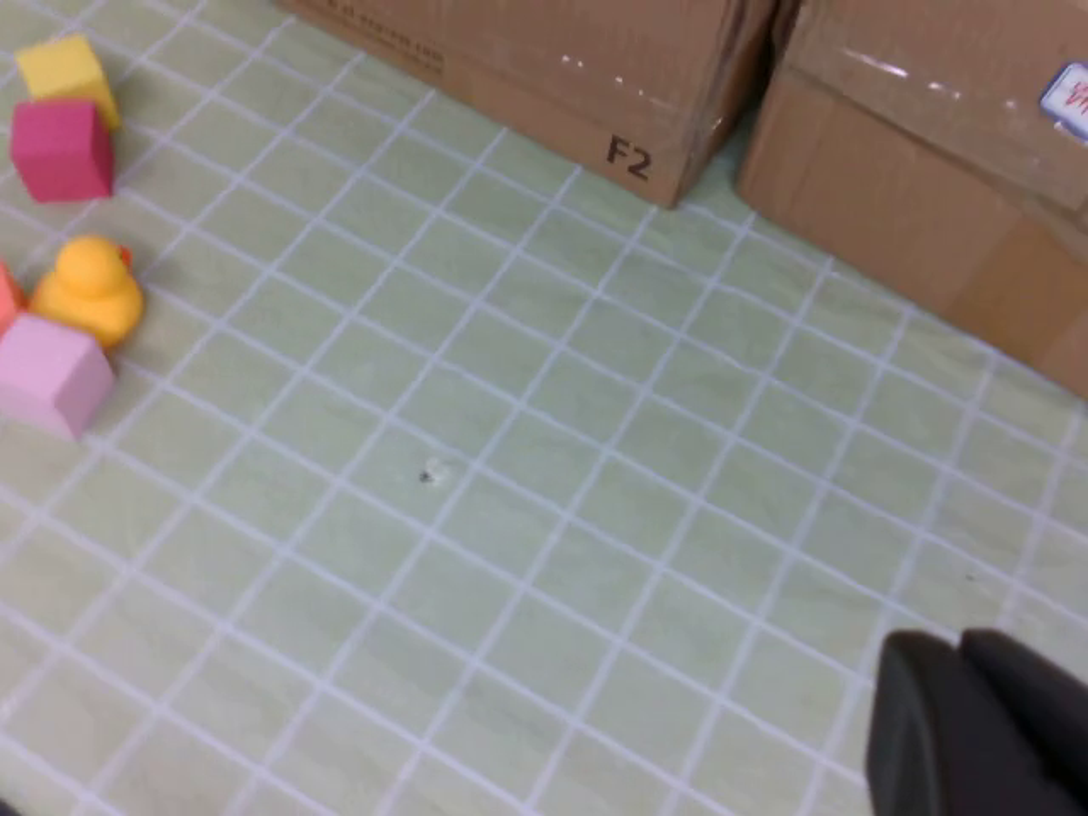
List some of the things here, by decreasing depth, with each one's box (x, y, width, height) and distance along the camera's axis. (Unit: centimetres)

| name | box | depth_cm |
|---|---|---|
| yellow cube | [15, 34, 106, 95] | 51.7 |
| cardboard box | [280, 0, 495, 206] | 49.7 |
| pink cube | [10, 99, 104, 103] | 49.0 |
| cardboard box | [740, 0, 348, 396] | 46.3 |
| yellow rubber duck | [29, 236, 115, 112] | 45.9 |
| pink cube | [0, 313, 114, 126] | 43.0 |

